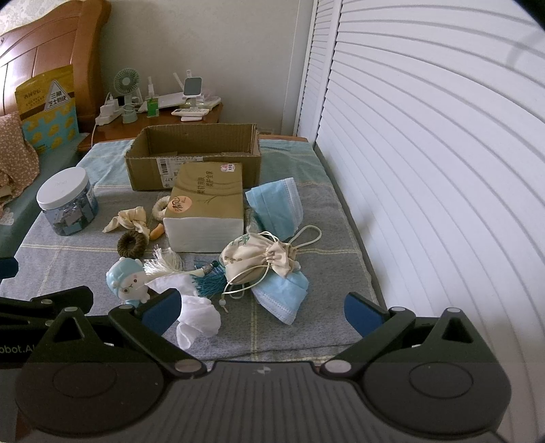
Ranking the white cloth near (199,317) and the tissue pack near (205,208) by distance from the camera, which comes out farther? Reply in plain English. Measured from the camera, the farther of the white cloth near (199,317) and the tissue pack near (205,208) is the tissue pack.
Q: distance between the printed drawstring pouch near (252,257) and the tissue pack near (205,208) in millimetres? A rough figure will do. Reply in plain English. A straight line from the printed drawstring pouch near (252,257) to the tissue pack near (205,208) would be 85 mm long.
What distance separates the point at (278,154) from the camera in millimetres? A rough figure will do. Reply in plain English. Along the camera's viewing axis, the point at (278,154) is 518 mm out.
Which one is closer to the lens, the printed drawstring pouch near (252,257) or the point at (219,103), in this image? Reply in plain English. In this photo, of the printed drawstring pouch near (252,257) and the point at (219,103), the one closer to the camera is the printed drawstring pouch near (252,257).
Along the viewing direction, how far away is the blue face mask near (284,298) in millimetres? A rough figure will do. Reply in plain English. The blue face mask near (284,298) appears at a camera distance of 252 mm.
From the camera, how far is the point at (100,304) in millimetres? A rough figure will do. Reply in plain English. In this image, the depth of the point at (100,304) is roughly 247 mm.
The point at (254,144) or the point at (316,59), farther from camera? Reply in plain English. Of the point at (254,144) and the point at (316,59), the more remote from the camera is the point at (316,59).
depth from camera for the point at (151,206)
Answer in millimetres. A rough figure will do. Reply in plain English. From where the picture was taken, the point at (151,206) is about 377 mm away.
